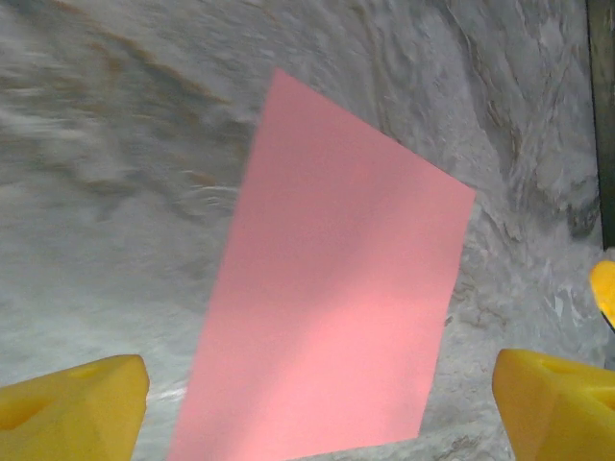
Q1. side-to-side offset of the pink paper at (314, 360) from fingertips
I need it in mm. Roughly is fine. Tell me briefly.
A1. About 1 millimetre to the left, I think.

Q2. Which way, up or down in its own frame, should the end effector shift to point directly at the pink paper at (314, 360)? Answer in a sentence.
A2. Go down.

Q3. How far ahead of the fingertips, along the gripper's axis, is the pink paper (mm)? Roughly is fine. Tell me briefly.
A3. Still 94 millimetres.

